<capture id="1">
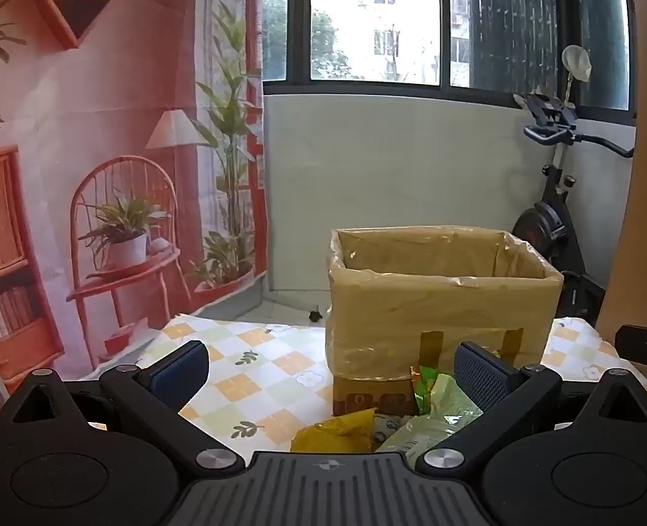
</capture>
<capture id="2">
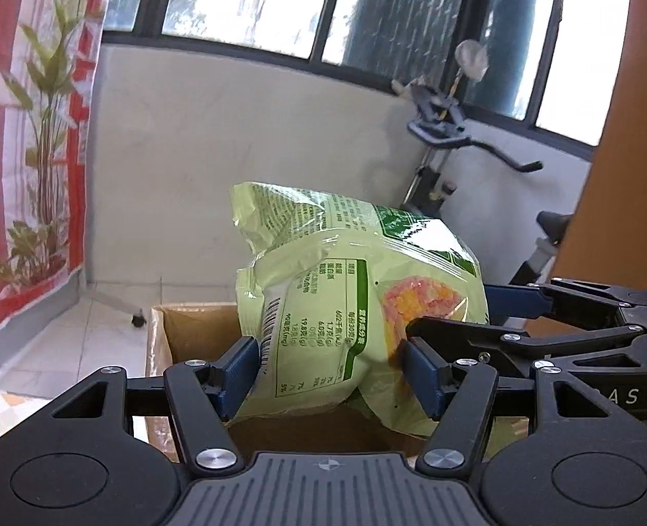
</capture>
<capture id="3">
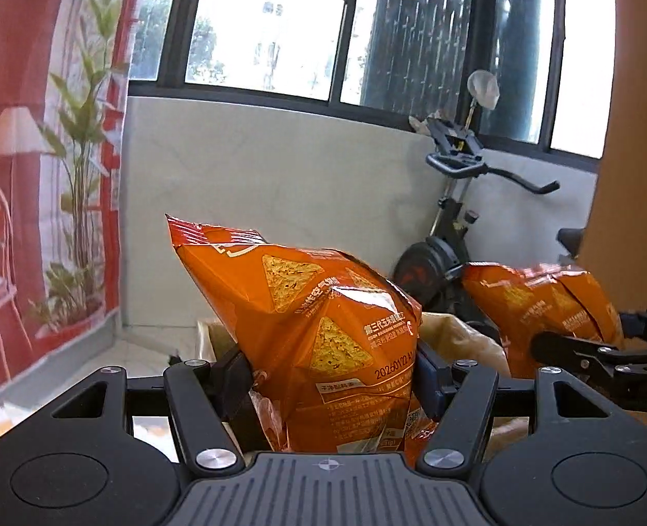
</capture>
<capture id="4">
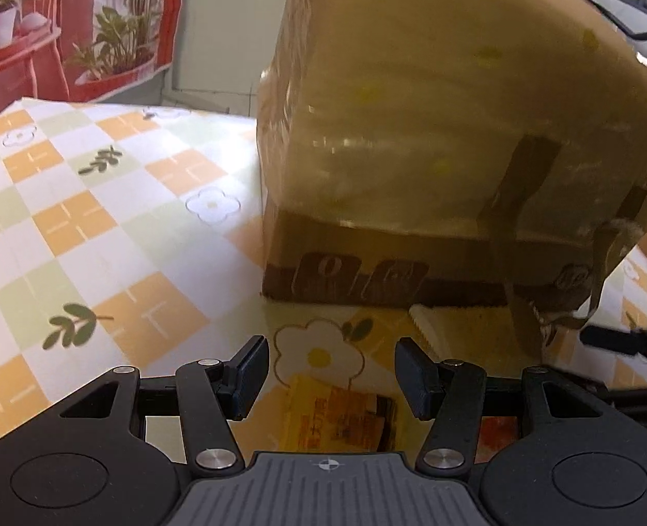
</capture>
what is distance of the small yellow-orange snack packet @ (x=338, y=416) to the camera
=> The estimated depth of the small yellow-orange snack packet @ (x=338, y=416) from the camera is 19.2 cm.
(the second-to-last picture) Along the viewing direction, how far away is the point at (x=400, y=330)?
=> Relative to the camera, the point at (x=400, y=330) sits at a depth of 12.5 cm.
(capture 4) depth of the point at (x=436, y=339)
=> From the lens, the point at (x=436, y=339) is about 24.3 cm away.
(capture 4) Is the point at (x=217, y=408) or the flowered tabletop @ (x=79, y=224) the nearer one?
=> Measured from the camera, the closer of the point at (x=217, y=408) and the flowered tabletop @ (x=79, y=224) is the point at (x=217, y=408).
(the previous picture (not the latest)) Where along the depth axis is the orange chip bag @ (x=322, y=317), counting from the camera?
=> The orange chip bag @ (x=322, y=317) has a depth from the camera of 12.1 cm.
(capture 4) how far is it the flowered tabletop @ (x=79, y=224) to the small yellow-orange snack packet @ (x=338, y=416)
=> The flowered tabletop @ (x=79, y=224) and the small yellow-orange snack packet @ (x=338, y=416) sit about 21.9 cm from each other.
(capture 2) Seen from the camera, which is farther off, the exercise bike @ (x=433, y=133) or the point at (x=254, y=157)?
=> Of the exercise bike @ (x=433, y=133) and the point at (x=254, y=157), the more distant from the viewpoint is the point at (x=254, y=157).
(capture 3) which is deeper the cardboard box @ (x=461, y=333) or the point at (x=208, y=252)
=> From the camera's viewpoint, the farther of the cardboard box @ (x=461, y=333) and the point at (x=208, y=252) is the cardboard box @ (x=461, y=333).
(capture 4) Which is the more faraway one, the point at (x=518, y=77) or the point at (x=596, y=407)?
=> Of the point at (x=518, y=77) and the point at (x=596, y=407), the one farther from the camera is the point at (x=518, y=77).
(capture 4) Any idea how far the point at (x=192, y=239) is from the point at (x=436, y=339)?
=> The point at (x=192, y=239) and the point at (x=436, y=339) sit about 17.9 cm from each other.
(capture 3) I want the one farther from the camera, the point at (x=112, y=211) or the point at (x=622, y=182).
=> From the camera's viewpoint, the farther of the point at (x=112, y=211) and the point at (x=622, y=182) is the point at (x=112, y=211).
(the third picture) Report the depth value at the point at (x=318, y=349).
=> Measured from the camera, the point at (x=318, y=349) is 11.8 cm away.
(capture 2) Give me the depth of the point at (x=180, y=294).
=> The estimated depth of the point at (x=180, y=294) from the camera is 154.2 cm.
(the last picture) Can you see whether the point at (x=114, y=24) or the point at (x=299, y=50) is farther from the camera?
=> Between the point at (x=299, y=50) and the point at (x=114, y=24), the one that lies farther from the camera is the point at (x=114, y=24).
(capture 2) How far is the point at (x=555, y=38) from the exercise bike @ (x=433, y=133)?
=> The segment joining the point at (x=555, y=38) and the exercise bike @ (x=433, y=133) has a length of 77.6 cm.
